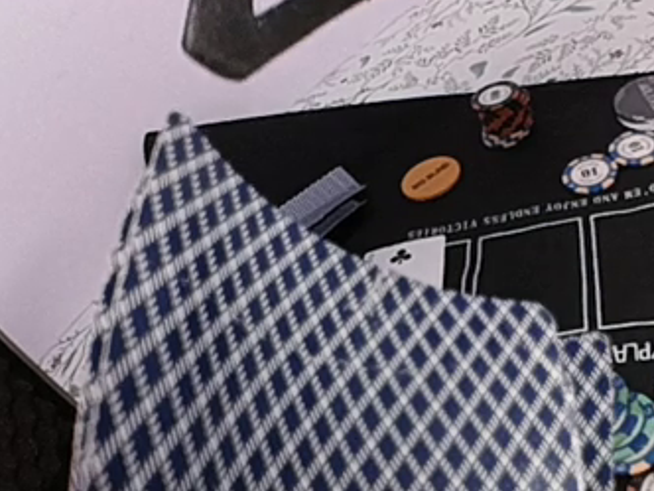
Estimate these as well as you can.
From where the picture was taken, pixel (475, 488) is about 7.1 cm away.
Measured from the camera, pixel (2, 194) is 57.5 cm away.
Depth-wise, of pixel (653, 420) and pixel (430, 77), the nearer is pixel (653, 420).
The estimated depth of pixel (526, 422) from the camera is 7.8 cm.
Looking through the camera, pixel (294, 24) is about 14.1 cm away.
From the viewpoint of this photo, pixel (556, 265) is 39.4 cm away.
